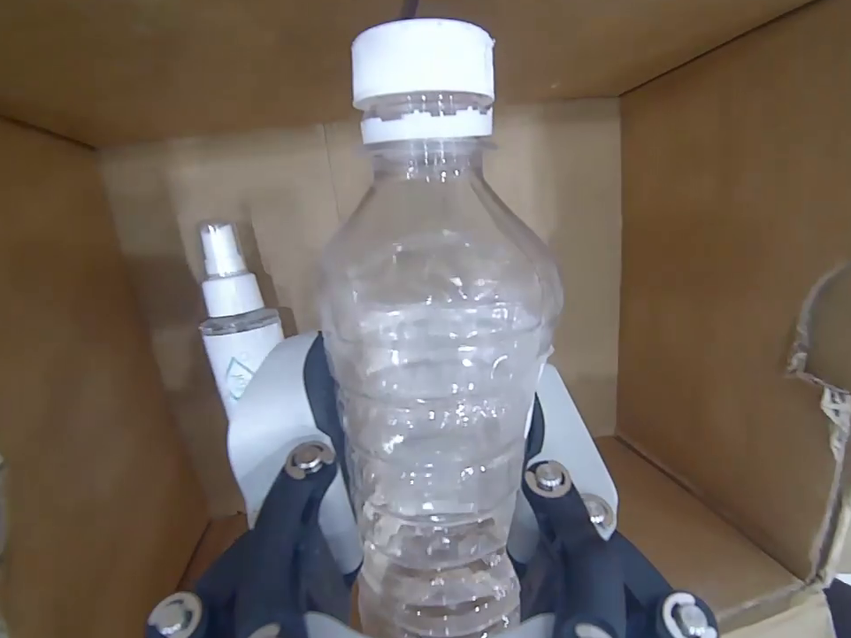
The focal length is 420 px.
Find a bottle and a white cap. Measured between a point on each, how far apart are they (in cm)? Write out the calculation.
Bottle: pixel (439, 291), depth ≈ 8.5 cm
White cap: pixel (424, 54), depth ≈ 8.0 cm
Offset across the image ≈ 4.6 cm
Depth offset = 8.5 - 8.0 = 0.5 cm
Straight-line distance = √(offset across the image² + depth offset²) = √(4.6² + 0.5²) = 4.6 cm
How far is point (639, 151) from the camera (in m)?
0.255
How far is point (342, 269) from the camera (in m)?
0.089
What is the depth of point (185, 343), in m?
0.246
